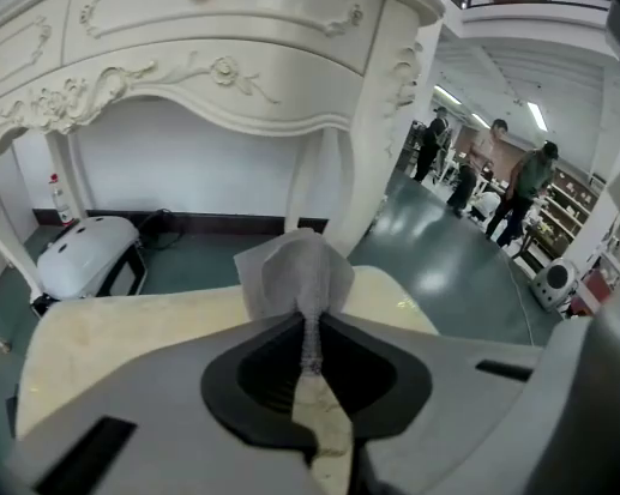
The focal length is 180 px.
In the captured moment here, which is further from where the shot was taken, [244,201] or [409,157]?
[409,157]

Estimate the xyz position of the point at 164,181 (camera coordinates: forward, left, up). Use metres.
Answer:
(0.542, 0.544, 0.233)

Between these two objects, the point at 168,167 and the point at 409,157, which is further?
the point at 409,157

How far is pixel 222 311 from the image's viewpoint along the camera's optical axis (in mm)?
121

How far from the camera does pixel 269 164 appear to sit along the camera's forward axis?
62.4 cm

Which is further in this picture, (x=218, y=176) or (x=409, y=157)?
(x=409, y=157)

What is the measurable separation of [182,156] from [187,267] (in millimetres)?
394

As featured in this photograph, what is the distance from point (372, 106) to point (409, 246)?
1.195 meters

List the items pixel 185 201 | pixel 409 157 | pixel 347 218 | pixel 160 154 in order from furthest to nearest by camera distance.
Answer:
pixel 409 157, pixel 185 201, pixel 160 154, pixel 347 218

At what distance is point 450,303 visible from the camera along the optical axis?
2.925 ft

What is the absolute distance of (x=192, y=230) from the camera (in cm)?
68.5

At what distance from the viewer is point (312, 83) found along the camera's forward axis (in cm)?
14.4

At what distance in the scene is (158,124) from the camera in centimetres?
41.2

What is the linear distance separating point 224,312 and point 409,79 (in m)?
0.328

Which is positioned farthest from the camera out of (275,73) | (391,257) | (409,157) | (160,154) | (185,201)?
(409,157)

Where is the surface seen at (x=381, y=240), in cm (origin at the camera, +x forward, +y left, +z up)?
(115.1, -47.7, 4.3)

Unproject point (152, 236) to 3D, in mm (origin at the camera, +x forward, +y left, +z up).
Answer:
(610, 646, 29)

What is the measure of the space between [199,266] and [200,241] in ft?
0.428

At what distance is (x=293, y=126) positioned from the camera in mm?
171

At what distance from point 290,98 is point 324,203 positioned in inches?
23.73

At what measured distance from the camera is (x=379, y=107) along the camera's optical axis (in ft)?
0.608

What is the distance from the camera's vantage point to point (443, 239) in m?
1.413

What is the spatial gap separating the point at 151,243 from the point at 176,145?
15.37 inches
